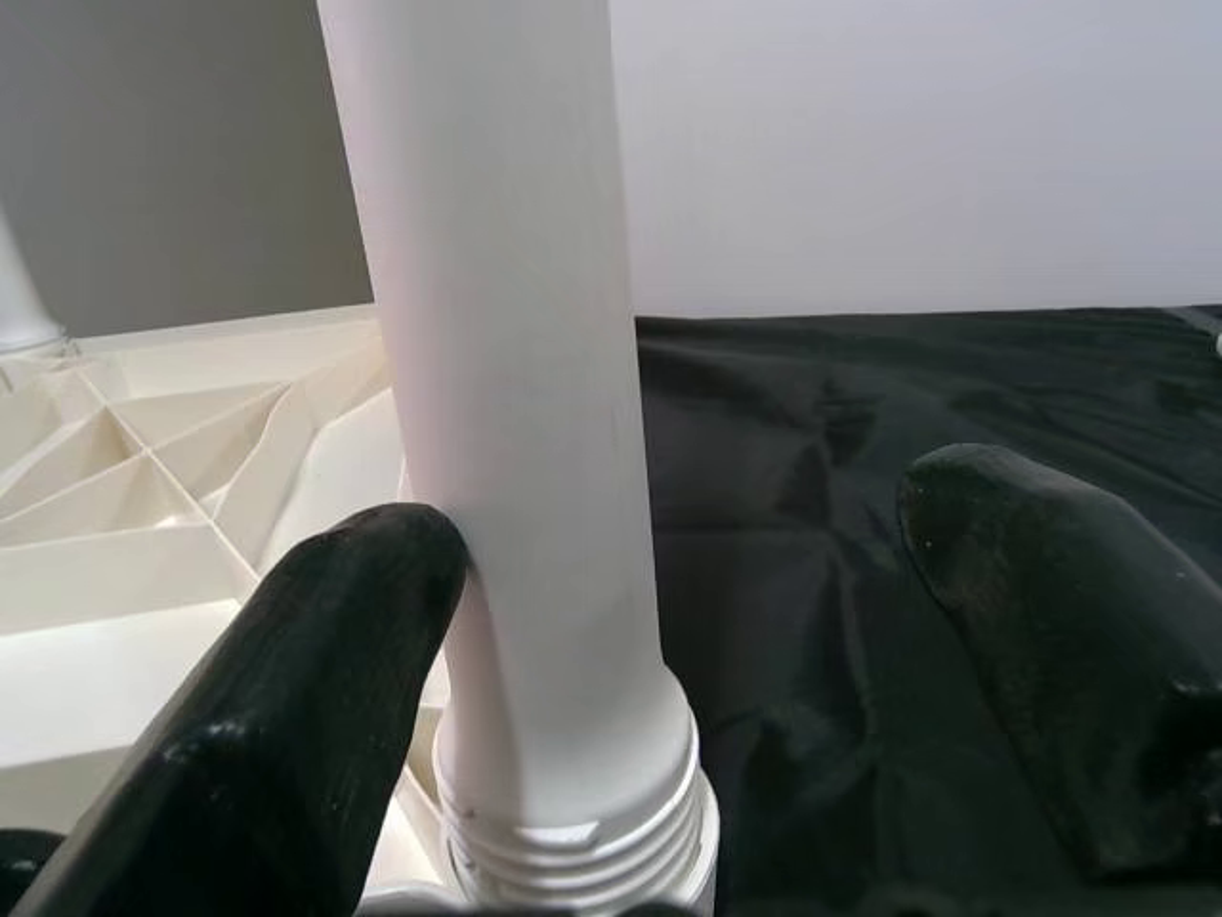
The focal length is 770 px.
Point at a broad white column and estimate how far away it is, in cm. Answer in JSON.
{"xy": [478, 104], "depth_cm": 8.3}
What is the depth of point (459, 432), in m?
0.095
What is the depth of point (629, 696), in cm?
11.5
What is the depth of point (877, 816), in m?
0.201
